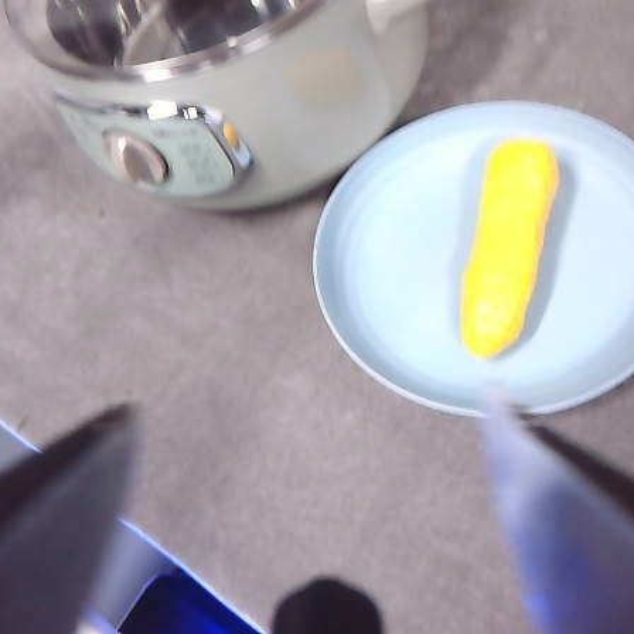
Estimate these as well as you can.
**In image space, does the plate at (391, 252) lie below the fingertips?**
no

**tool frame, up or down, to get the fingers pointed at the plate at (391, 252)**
down

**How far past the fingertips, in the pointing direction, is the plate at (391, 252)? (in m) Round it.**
0.26 meters

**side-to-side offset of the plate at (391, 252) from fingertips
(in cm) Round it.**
5 centimeters to the right

